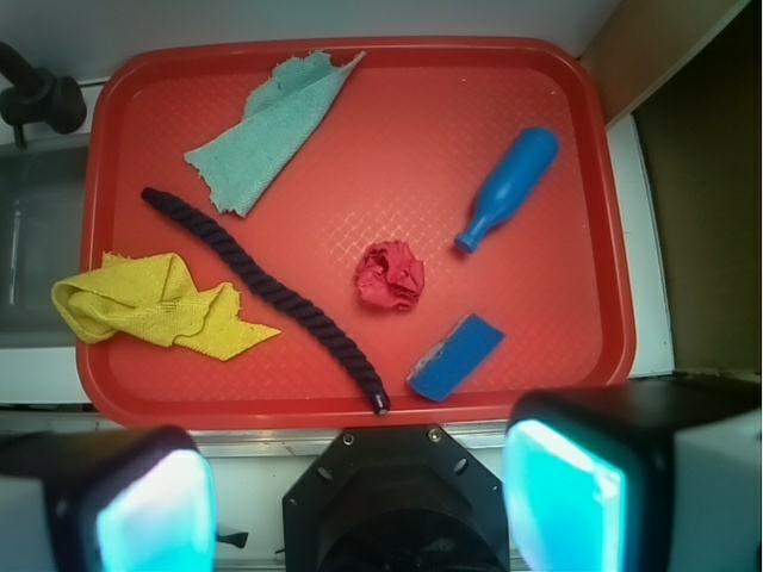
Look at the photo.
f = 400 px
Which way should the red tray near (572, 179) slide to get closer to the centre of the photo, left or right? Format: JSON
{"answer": "left"}

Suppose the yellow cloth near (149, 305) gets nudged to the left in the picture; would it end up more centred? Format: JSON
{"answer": "no"}

